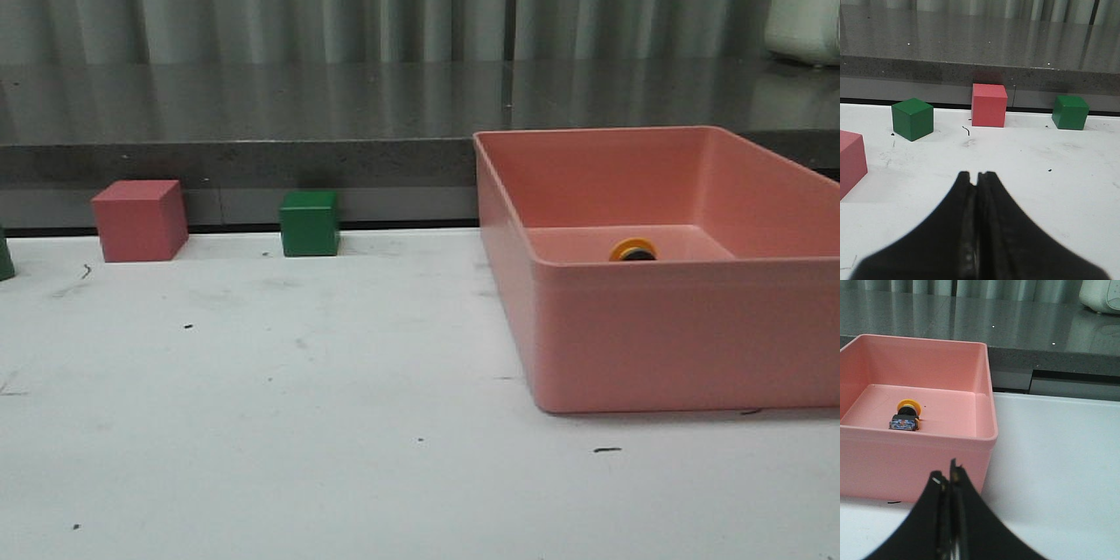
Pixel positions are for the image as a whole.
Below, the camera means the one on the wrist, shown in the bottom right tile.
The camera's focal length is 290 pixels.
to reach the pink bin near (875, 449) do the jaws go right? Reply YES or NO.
NO
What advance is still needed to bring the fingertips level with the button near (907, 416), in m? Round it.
0.30
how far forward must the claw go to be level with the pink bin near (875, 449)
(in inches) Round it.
6
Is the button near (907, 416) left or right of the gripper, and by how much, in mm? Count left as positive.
+59
